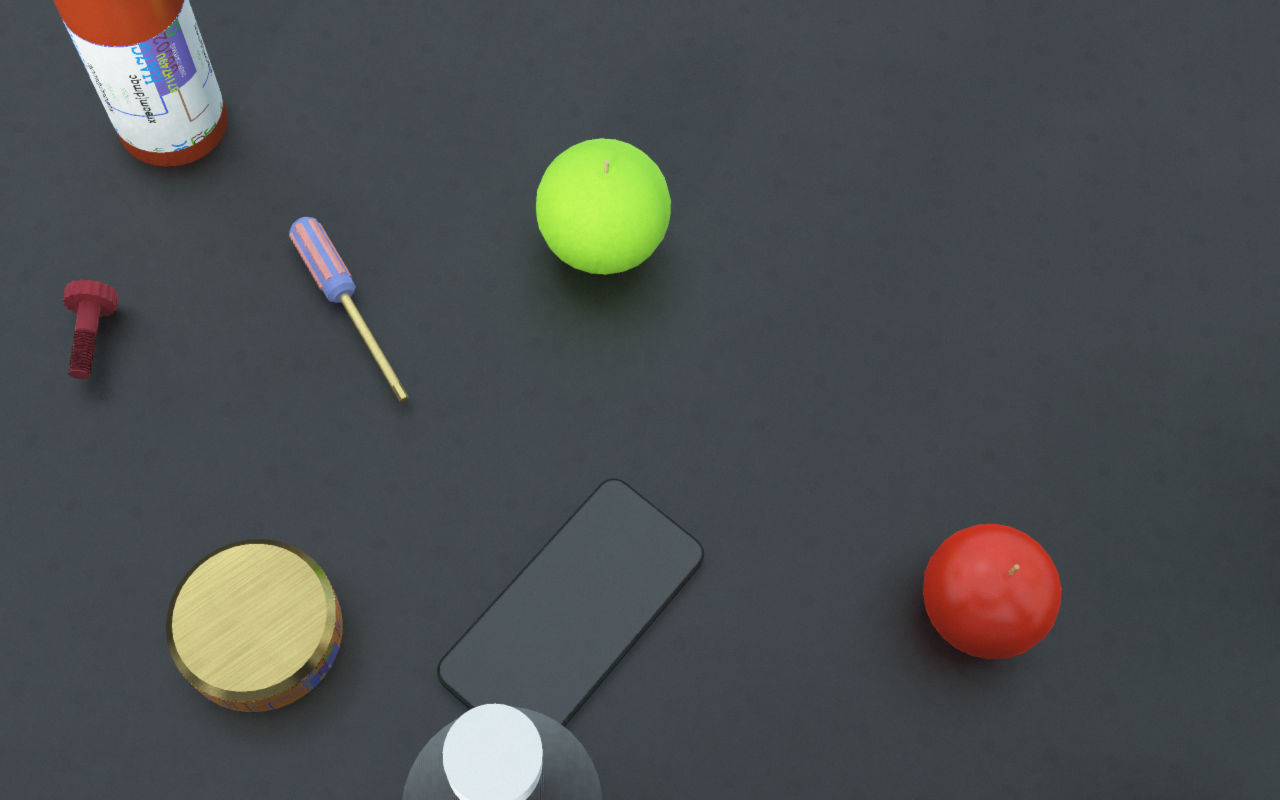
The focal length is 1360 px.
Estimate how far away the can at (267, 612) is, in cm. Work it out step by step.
Physical size ~ 8.4 cm
Edges: (194, 686), (316, 564)
Size in the image = sqrt((316 - 194)**2 + (686 - 564)**2) = 173 px
Depth = focal length * physical size / size in the image = 1360 * 8.4 / 173 = 66.0 cm
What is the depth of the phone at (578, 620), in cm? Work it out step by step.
Physical size ~ 7.1 cm
Edges: (521, 571), (621, 657)
Size in the image = sqrt((621 - 521)**2 + (657 - 571)**2) = 132 px
Depth = focal length * physical size / size in the image = 1360 * 7.1 / 132 = 73.2 cm
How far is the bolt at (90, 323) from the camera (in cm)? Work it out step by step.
Physical size ~ 5.4 cm
Edges: (90, 280), (90, 375)
Size in the image = 375 - 280 = 95 px
Depth = focal length * physical size / size in the image = 1360 * 5.4 / 95 = 77.3 cm
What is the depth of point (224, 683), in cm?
67.5
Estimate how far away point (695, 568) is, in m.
0.74
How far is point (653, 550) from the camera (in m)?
0.75
